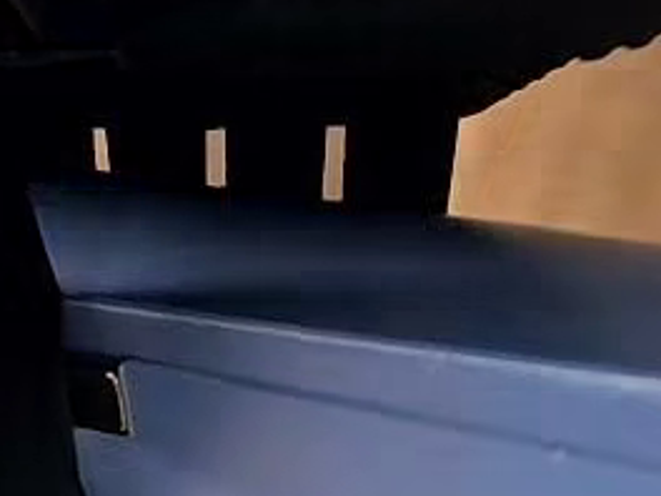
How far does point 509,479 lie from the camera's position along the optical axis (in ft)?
0.222

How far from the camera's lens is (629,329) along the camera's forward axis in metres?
0.067

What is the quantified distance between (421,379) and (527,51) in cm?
3.0

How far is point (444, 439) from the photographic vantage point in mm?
67

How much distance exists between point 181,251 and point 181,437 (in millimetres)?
19

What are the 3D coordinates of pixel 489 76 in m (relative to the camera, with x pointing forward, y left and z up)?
(0.075, -0.014, 0.015)

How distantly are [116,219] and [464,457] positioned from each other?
4.3 cm

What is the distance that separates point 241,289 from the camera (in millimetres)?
70

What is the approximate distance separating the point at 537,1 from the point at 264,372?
3.7cm

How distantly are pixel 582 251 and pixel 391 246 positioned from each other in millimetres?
18

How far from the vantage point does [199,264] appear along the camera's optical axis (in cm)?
7.4

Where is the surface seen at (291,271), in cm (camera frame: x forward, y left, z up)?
(7.4, 0.4, -0.2)

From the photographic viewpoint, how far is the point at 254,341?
6.6cm

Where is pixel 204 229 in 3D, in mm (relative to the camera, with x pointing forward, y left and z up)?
(80, 14, 2)

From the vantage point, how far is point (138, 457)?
0.247 ft

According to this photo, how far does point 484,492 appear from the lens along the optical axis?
0.069 m

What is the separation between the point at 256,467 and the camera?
0.237 ft
